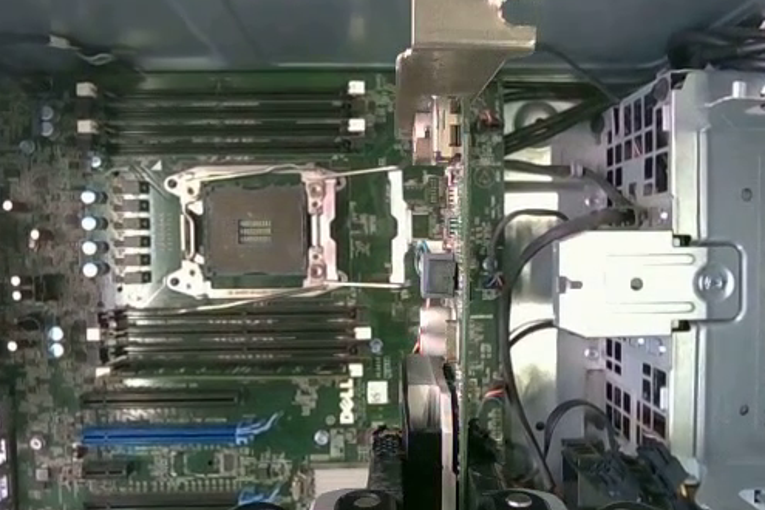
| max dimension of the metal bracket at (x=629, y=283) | 85mm |
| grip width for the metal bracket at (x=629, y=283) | 47mm |
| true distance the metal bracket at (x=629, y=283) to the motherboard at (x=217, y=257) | 221mm |
